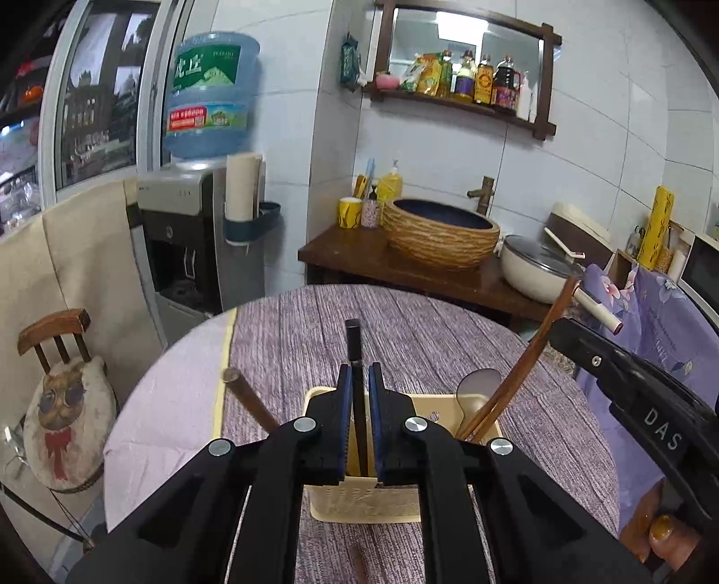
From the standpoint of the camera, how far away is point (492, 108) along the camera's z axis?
70.9 cm

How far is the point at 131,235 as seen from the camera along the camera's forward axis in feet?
2.06

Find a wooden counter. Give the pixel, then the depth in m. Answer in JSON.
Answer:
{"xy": [360, 256], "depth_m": 0.782}

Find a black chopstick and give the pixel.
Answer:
[353, 342]

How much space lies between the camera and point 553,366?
453 millimetres

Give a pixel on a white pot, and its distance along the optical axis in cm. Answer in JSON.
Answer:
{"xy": [535, 270], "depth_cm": 61.7}

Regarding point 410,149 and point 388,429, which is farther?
point 410,149

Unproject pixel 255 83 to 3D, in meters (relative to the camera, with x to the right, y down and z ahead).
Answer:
(-0.311, -0.646, 0.582)

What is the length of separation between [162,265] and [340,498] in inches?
34.72

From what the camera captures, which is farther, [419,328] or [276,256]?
[276,256]

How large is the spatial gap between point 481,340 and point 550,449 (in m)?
0.26

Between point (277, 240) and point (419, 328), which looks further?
point (277, 240)

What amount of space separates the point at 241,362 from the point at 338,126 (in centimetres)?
79.4

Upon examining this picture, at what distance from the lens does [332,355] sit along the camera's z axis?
43.0 centimetres

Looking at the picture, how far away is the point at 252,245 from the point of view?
2.654 ft

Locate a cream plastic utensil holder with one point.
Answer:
[490, 434]

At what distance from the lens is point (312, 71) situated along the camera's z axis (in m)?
0.56

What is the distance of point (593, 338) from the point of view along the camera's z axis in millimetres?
101

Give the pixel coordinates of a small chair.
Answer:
(63, 369)

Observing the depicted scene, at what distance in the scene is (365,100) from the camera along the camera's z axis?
2.927ft

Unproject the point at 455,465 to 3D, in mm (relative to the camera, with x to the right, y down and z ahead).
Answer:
(24, 42, 59)

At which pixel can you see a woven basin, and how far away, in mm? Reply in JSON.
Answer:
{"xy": [441, 234], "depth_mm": 677}

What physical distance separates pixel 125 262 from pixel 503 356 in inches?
41.27
